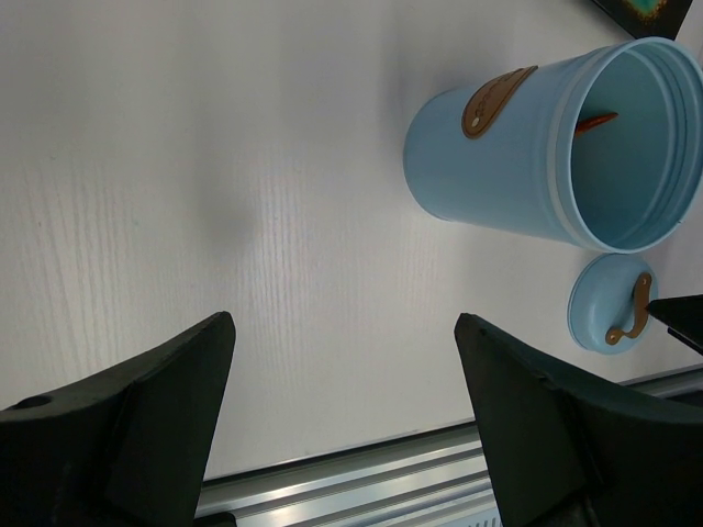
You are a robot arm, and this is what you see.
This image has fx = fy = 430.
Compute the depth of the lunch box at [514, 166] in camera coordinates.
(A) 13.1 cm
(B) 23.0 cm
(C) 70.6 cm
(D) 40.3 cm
B
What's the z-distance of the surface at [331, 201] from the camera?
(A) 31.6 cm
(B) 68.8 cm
A
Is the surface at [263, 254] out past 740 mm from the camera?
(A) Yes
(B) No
B
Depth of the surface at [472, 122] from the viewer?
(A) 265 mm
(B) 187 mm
A
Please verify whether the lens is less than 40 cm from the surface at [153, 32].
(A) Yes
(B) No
A
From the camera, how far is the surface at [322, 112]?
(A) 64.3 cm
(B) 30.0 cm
B
